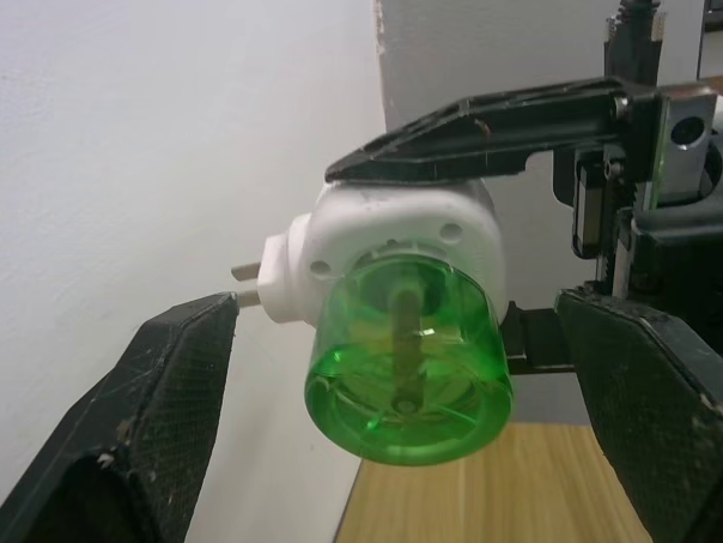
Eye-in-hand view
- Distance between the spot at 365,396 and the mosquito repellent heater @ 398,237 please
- 0.035 m
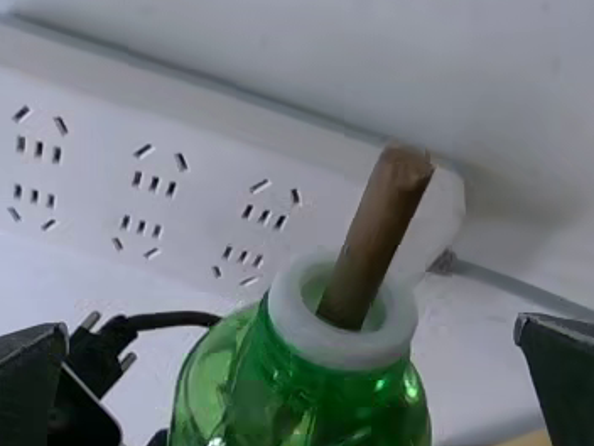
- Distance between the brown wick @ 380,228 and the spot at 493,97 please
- 0.169 m
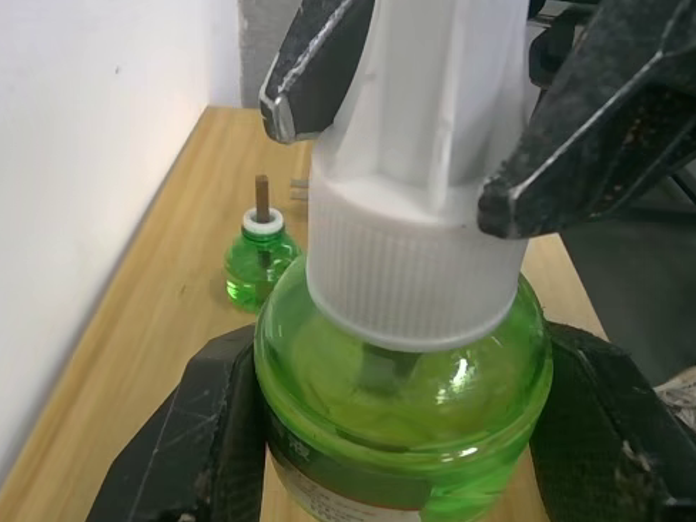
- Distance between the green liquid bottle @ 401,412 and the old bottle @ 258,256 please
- 0.246 m
